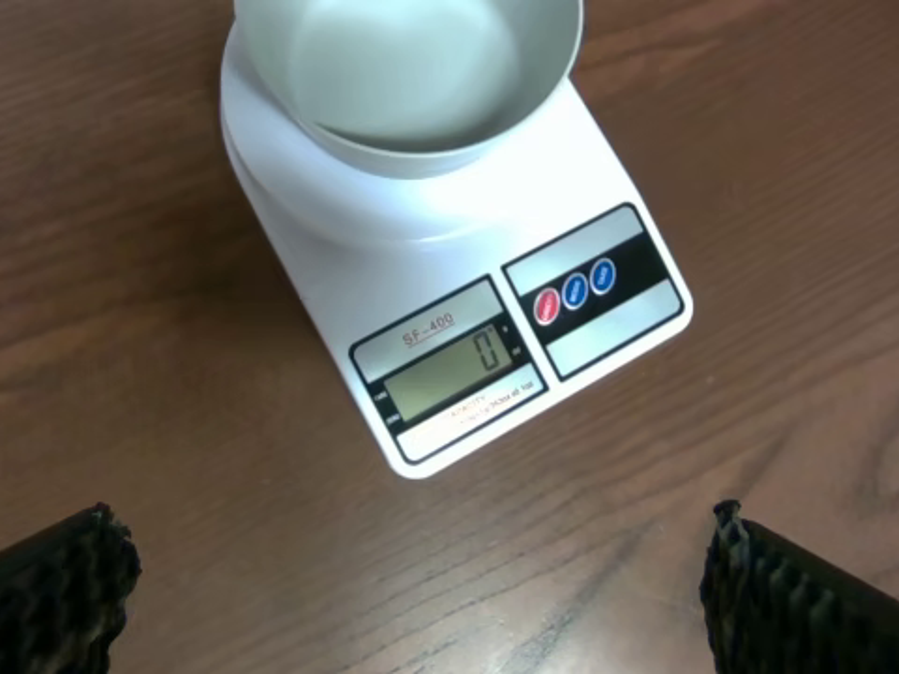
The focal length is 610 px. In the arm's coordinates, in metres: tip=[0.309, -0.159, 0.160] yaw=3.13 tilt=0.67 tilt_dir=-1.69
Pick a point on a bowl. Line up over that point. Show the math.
Bowl: at (405, 75)
Spot straight below the gripper: (386, 498)
Offset right in the image ≈ 0.003 m
Offset up in the image ≈ 0.170 m
Image right, in the arm's axes = (cos(yaw), sin(yaw)) = (cos(3.13), sin(3.13)) = (-1.000, 0.012)
Image up, in the arm's axes = (-sin(yaw), cos(yaw)) = (-0.012, -1.000)
Move = offset right × image right + offset up × image up = 0.003 × (-1.000, 0.012) + 0.170 × (-0.012, -1.000) = (-0.005, -0.170) m
Target = tip + move = (0.309, -0.159) + (-0.005, -0.170) = (0.304, -0.329) m
Distance to move = √((-0.005)² + (-0.170)²) = 0.170 m
Lined up before moving (within 0.02 m)? 0.170 ≥ 0.02, so no
